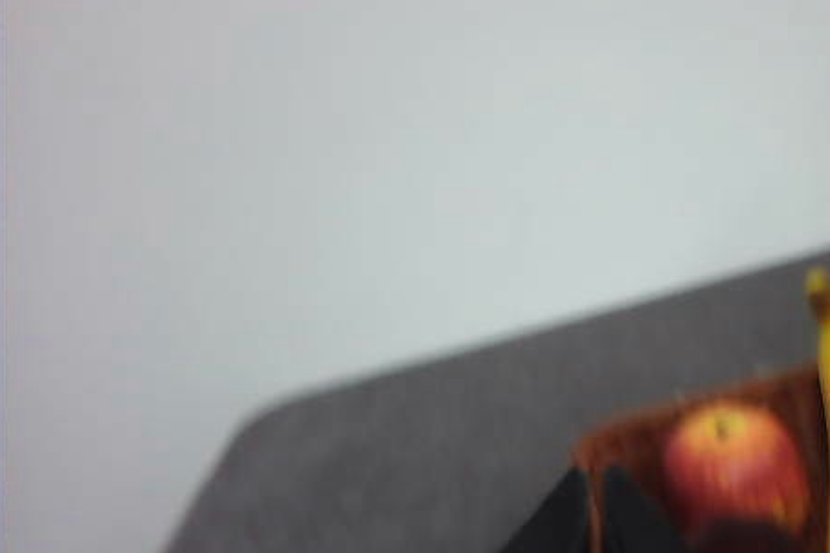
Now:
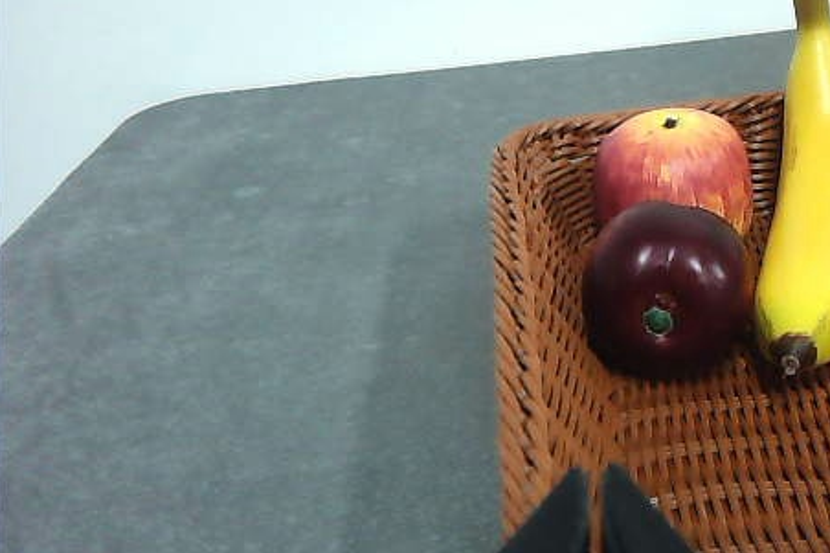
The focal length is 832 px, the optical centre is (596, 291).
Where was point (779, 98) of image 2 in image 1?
[814, 376]
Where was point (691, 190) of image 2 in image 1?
[749, 495]
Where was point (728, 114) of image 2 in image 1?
[770, 400]
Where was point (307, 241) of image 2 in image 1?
[411, 549]
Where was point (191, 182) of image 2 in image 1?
[302, 494]
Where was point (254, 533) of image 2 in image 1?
out of view
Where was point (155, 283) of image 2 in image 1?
out of view
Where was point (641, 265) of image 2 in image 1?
out of view
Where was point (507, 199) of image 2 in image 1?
hidden
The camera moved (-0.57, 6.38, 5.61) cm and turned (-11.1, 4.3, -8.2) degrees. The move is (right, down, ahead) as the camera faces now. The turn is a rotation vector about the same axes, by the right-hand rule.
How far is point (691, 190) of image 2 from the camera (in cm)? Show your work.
In image 1: (749, 495)
Lens distortion: small
Corrected for the turn = (749, 495) rotated by (11.1, -4.3, 8.2) degrees = (664, 344)
Parallax in y = 344 - 190 = 154 px
Pixels from centre = 344 - 291 = 53 px
Depth = (focal length × move down - pixels from centre × move ahead) / parallax = (832 × 6.38 - 53 × 5.61) / 154 = (5308.16 - 297.33) / 154 = 5010.83 / 154 = 32.5 cm
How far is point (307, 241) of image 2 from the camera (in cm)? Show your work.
In image 1: (411, 549)
Lens distortion: small
Corrected for the turn = (411, 549) rotated by (11.1, -4.3, 8.2) degrees = (329, 352)
Parallax in y = 352 - 241 = 111 px
Pixels from centre = 352 - 291 = 61 px
Depth = (focal length × move down - pixels from centre × move ahead) / parallax = (832 × 6.38 - 61 × 5.61) / 111 = (5308.16 - 342.21) / 111 = 4965.95 / 111 = 44.7 cm
